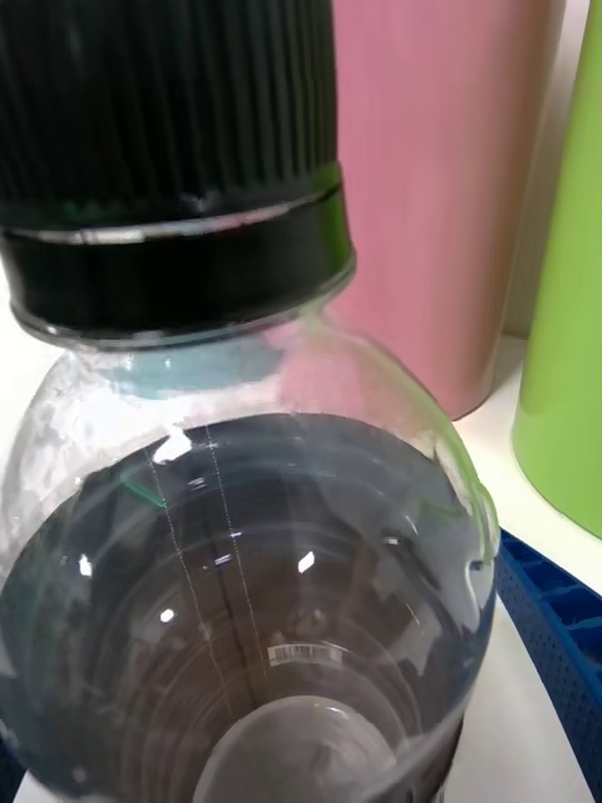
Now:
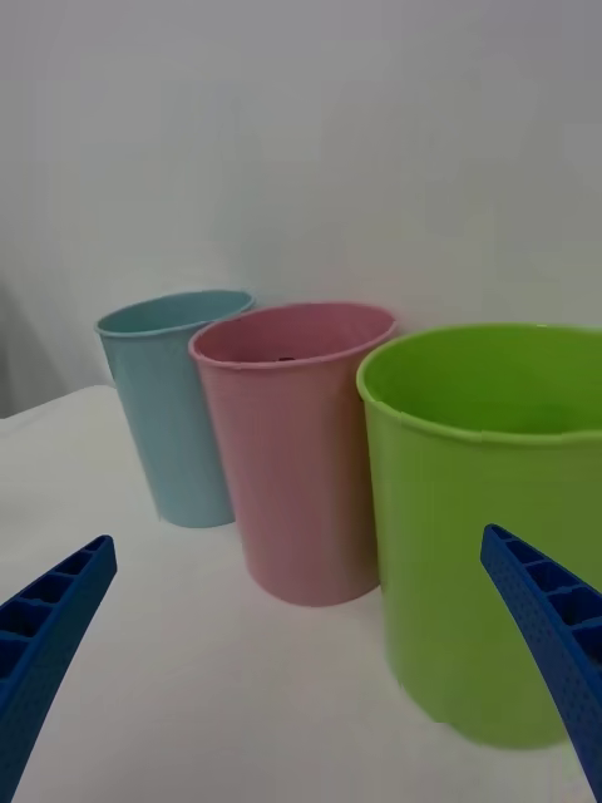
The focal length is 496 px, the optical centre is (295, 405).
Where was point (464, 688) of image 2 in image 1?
out of view
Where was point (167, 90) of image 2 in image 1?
out of view
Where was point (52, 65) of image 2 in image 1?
out of view
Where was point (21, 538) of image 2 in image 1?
out of view
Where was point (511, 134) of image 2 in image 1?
out of view
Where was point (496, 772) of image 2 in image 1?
out of view
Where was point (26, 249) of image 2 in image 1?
out of view
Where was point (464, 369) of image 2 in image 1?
out of view
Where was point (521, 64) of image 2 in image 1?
out of view
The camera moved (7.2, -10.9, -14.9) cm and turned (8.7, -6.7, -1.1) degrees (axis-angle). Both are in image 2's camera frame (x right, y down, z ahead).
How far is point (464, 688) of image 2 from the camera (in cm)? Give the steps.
In image 1: out of view, so can't triangulate
Estimated depth ≈ 28.8 cm
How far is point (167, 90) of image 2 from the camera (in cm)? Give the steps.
In image 1: out of view, so can't triangulate
Estimated depth ≈ 52.2 cm
